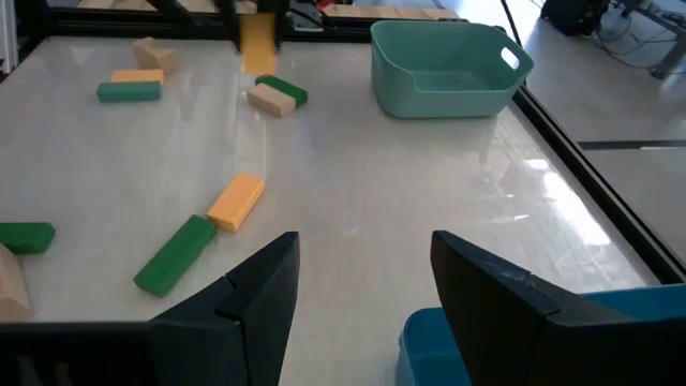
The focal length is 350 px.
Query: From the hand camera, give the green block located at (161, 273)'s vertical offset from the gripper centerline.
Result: 10 cm down.
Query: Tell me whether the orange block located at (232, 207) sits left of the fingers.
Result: Yes.
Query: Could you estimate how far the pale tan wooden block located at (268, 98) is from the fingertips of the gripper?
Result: 39 cm.
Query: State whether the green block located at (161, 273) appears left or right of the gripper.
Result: Left.
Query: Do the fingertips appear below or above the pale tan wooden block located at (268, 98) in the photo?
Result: Below.
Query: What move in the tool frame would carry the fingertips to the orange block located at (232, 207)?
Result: 11 cm left, 7 cm down and 20 cm forward.
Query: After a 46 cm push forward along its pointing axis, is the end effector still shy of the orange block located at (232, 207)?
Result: No.
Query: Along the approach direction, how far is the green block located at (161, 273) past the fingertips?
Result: 14 cm.
